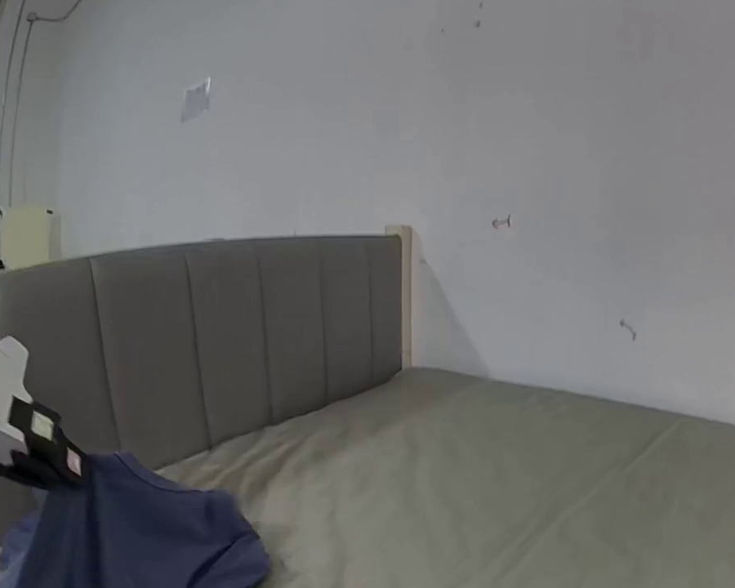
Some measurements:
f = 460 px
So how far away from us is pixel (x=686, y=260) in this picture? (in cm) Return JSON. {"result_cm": 84}
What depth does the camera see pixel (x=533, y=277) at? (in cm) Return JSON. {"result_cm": 108}
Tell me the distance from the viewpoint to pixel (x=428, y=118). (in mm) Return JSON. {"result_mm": 1233}
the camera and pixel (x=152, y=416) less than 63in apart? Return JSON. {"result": true}
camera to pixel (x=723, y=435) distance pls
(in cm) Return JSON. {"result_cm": 69}
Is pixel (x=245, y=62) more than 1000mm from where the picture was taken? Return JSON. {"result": true}
